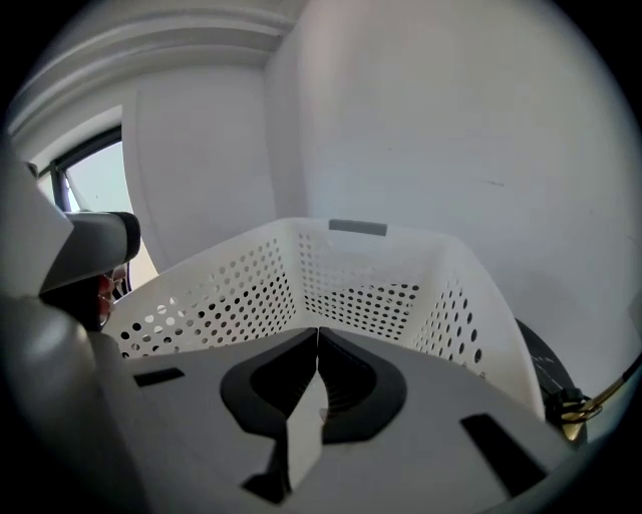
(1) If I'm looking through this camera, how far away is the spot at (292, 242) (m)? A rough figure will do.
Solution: About 0.25 meters from the camera.
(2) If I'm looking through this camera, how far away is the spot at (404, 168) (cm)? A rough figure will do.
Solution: Roughly 36 centimeters from the viewpoint.
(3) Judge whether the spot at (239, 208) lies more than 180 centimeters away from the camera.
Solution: Nope
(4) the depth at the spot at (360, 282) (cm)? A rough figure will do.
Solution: It's 22 centimeters away.
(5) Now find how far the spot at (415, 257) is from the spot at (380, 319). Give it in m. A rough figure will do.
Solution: approx 0.12 meters
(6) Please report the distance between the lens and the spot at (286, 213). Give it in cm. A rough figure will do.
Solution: The spot at (286, 213) sits about 109 centimeters away.
